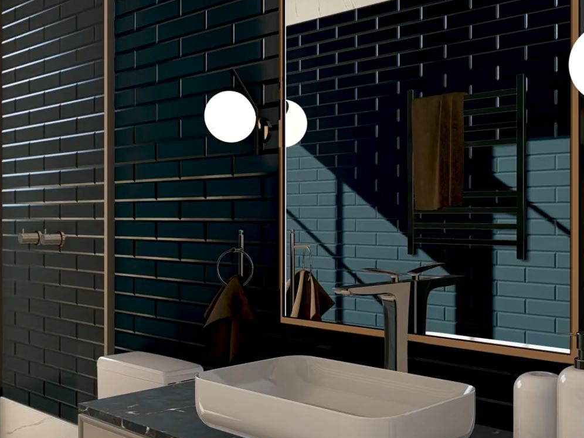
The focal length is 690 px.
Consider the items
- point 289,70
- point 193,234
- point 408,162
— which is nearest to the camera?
point 408,162

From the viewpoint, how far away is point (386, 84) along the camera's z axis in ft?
6.17

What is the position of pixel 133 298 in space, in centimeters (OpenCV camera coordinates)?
(-63, 32, 290)

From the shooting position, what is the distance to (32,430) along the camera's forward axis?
2.98 metres

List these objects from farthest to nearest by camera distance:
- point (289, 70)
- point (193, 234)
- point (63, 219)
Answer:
point (63, 219) → point (193, 234) → point (289, 70)

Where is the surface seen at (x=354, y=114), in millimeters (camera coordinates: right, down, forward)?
(181, -301, 1977)

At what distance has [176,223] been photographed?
106 inches

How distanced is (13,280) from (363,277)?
169cm

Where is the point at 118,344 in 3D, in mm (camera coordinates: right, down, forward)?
(-709, 519, 2986)

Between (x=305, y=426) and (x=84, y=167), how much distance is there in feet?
6.61

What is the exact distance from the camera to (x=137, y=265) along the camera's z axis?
9.46 ft

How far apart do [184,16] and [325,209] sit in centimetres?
104

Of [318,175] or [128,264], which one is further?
[128,264]

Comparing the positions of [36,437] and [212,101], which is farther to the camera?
[36,437]

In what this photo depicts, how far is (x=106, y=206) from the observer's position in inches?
117

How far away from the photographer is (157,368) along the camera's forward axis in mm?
2477

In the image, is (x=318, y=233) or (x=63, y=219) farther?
(x=63, y=219)

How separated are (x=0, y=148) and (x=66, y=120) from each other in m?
0.31

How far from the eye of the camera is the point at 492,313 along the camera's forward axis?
5.43 ft

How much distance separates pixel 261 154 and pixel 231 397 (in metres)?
1.00

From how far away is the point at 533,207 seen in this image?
1.57m

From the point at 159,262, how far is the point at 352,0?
1.33 meters

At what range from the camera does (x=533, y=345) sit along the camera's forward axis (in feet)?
5.15
